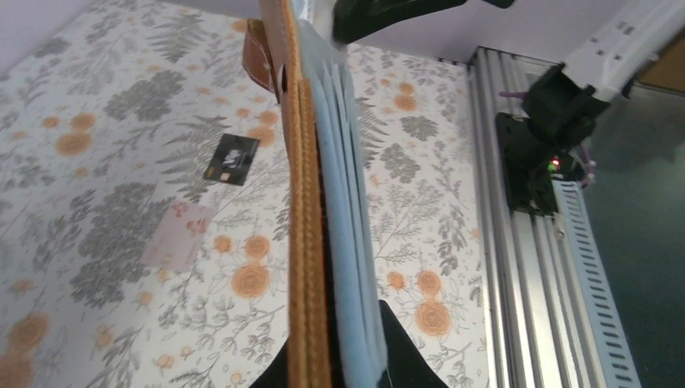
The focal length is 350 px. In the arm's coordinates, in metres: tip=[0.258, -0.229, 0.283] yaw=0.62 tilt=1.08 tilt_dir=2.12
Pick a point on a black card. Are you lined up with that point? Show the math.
Black card: pixel (232, 160)
Going straight down, the gripper lands at: (350, 319)
Offset right in the picture ≈ -0.123 m
Offset up in the picture ≈ 0.287 m
Picture right, in the arm's axes = (cos(yaw), sin(yaw)) = (cos(0.62), sin(0.62)) = (0.814, 0.581)
Picture up, in the arm's axes = (-sin(yaw), cos(yaw)) = (-0.581, 0.814)
Move = offset right · picture right + offset up · picture up = -0.123 · (0.814, 0.581) + 0.287 · (-0.581, 0.814) = (-0.267, 0.162) m
Target = tip + move = (0.258, -0.229) + (-0.267, 0.162) = (-0.009, -0.067) m
Distance to move = √((-0.267)² + 0.162²) = 0.312 m
Lined up (within 0.02 m)? 0.312 ≥ 0.02, so no
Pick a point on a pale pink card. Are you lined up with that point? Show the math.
Pale pink card: pixel (178, 236)
Going straight down, the gripper lands at: (350, 319)
Offset right in the picture ≈ -0.161 m
Offset up in the picture ≈ 0.168 m
Picture right, in the arm's axes = (cos(yaw), sin(yaw)) = (cos(0.62), sin(0.62)) = (0.814, 0.581)
Picture up, in the arm's axes = (-sin(yaw), cos(yaw)) = (-0.581, 0.814)
Move = offset right · picture right + offset up · picture up = -0.161 · (0.814, 0.581) + 0.168 · (-0.581, 0.814) = (-0.229, 0.043) m
Target = tip + move = (0.258, -0.229) + (-0.229, 0.043) = (0.029, -0.186) m
Distance to move = √((-0.229)² + 0.043²) = 0.233 m
Lined up (within 0.02 m)? 0.233 ≥ 0.02, so no
